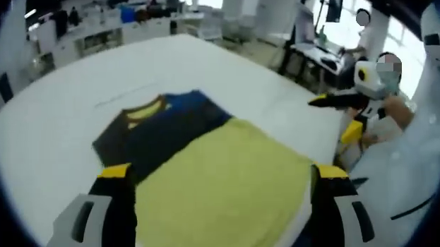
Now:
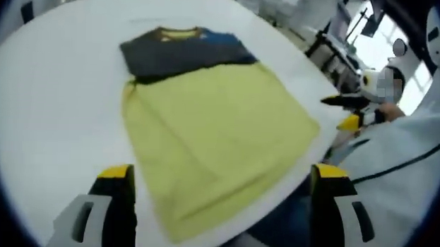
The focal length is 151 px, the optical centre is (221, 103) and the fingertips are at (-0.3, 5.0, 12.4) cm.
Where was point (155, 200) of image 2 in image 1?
out of view
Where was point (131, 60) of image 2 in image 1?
[106, 161]
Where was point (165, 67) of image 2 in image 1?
[141, 164]
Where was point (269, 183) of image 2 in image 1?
[273, 240]
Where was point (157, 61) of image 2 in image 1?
[131, 157]
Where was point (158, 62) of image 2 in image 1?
[132, 159]
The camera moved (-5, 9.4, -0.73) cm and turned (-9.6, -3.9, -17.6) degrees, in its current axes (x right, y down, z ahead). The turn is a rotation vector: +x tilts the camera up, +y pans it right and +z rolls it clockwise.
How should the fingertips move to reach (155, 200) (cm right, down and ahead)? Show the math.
In image 1: out of view, so can't triangulate
Depth ≈ 13.8 cm
Right of the camera ≈ -7.9 cm
Down from the camera ≈ 11.5 cm
Offset = (right, down, depth) − fingertips = (-7.9, 11.5, 13.8) − (-0.3, 5.0, 12.4) = (-7.6, 6.5, 1.4) cm
Between the fingers? no
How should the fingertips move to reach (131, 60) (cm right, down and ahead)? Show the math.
In image 1: (106, 161)
Lens distortion: too large to triangulate
Depth ≈ 24.9 cm
Right of the camera ≈ -17.9 cm
Down from the camera ≈ -8.5 cm
Offset = (right, down, depth) − fingertips = (-17.9, -8.5, 24.9) − (-0.3, 5.0, 12.4) = (-17.6, -13.5, 12.5) cm
Between the fingers? no
